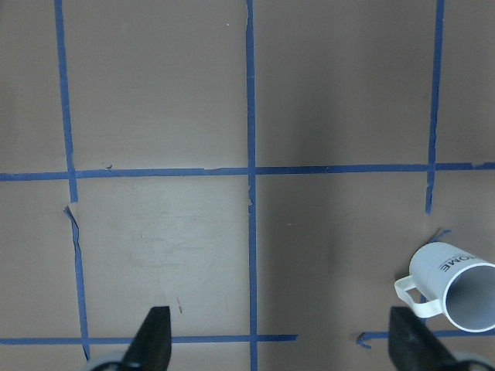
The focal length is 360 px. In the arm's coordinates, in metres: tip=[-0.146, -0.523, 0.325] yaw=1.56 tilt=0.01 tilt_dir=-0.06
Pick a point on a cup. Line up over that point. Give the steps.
Cup: at (459, 293)
Going straight down, the gripper lands at: (258, 201)
Error right in the picture ~ 0.262 m
Error up in the picture ~ -0.122 m
Picture right, in the arm's axes = (cos(yaw), sin(yaw)) = (cos(1.56), sin(1.56)) = (0.011, 1.000)
Picture up, in the arm's axes = (-sin(yaw), cos(yaw)) = (-1.000, 0.011)
Move = error right * picture right + error up * picture up = 0.262 * (0.011, 1.000) + (-0.122) * (-1.000, 0.011) = (0.125, 0.261) m
New position = tip + move = (-0.146, -0.523) + (0.125, 0.261) = (-0.021, -0.262) m
Distance to move = sqrt(0.125**2 + 0.261**2) = 0.289 m
Lined up to begin with (within 0.02 m)? 0.289 >= 0.02, so no
